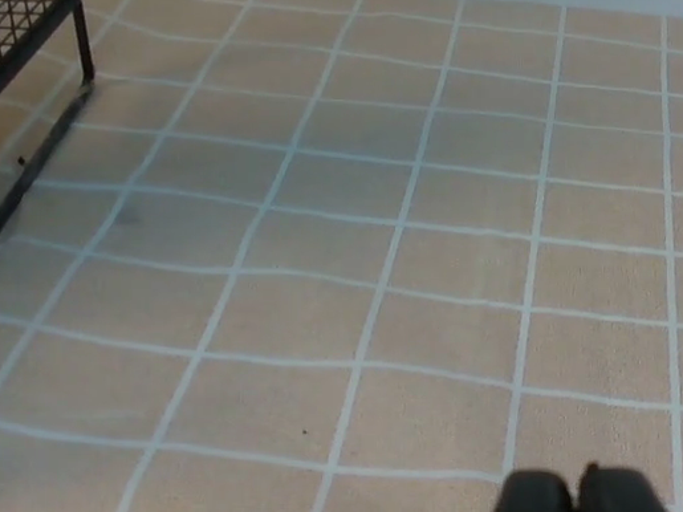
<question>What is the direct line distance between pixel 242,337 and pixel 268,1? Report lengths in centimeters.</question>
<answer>23.9 centimeters</answer>
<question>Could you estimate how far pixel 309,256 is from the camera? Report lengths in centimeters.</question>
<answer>42.2 centimeters from the camera.</answer>
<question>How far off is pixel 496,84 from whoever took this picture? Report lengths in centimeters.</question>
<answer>Roughly 52.0 centimeters.</answer>
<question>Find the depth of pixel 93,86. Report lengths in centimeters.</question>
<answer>It's roughly 51.1 centimeters from the lens.</answer>
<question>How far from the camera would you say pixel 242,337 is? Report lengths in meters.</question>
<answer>Roughly 0.388 meters from the viewpoint.</answer>
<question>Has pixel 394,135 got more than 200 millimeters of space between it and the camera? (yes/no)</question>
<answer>yes</answer>
